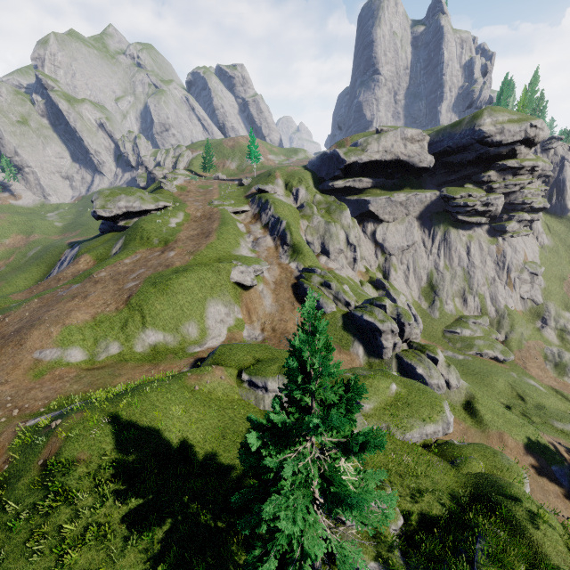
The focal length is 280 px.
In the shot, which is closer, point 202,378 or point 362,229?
point 202,378

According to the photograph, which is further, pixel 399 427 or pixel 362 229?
pixel 362 229

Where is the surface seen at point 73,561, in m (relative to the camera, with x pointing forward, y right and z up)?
(11.79, -8.75, -11.44)

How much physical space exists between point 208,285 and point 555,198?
89295 mm

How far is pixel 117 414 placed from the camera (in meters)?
17.1

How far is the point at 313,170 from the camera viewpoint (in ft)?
227

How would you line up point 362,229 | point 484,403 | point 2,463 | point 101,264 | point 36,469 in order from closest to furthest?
point 36,469
point 2,463
point 484,403
point 101,264
point 362,229

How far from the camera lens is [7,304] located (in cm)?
3688

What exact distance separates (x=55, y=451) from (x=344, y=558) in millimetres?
15633

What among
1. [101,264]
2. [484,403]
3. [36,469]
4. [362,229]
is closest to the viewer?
[36,469]

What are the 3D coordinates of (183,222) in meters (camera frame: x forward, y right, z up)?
(48.47, -17.19, 10.68)

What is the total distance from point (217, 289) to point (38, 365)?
17.4 m

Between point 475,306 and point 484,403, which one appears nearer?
point 484,403

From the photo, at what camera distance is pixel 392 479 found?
15297 millimetres

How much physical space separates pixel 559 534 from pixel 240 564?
14672 mm

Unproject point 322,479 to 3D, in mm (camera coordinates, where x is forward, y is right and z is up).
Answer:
(8953, 1189, -6113)

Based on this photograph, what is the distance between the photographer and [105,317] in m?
29.3

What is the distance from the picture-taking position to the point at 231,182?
230ft

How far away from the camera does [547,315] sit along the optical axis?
61344 mm

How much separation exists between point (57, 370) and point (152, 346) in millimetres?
7685

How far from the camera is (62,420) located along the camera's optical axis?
1706 centimetres

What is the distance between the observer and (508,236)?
6444cm

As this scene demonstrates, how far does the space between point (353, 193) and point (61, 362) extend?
6139 centimetres
